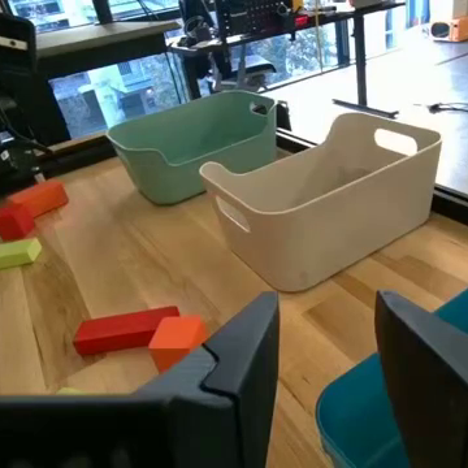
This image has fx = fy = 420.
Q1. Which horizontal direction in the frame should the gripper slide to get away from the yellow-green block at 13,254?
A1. right

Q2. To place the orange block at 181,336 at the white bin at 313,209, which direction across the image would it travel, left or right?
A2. right

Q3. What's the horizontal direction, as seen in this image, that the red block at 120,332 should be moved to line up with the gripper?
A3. right

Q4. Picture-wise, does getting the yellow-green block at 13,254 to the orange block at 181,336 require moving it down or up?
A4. down

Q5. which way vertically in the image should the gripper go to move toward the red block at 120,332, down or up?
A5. down

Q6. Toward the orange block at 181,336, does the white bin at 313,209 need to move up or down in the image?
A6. down

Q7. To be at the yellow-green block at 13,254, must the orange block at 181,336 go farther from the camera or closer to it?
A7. farther

